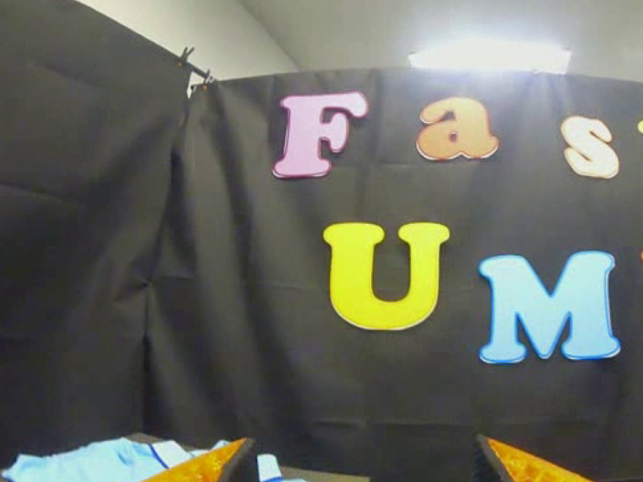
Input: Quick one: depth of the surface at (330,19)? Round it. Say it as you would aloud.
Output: Two hundred thirty-seven centimetres
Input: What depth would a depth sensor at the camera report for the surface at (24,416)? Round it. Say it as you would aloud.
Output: Seventy-three centimetres
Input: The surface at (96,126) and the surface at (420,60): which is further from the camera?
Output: The surface at (420,60)
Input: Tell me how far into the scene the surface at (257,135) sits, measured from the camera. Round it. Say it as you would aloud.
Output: One hundred twenty-nine centimetres
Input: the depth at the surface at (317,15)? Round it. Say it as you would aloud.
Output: Two hundred thirty-four centimetres
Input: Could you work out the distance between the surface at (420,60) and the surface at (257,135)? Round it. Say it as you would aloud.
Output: One hundred sixty-seven centimetres
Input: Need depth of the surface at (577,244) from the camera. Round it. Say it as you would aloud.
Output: Ninety-seven centimetres
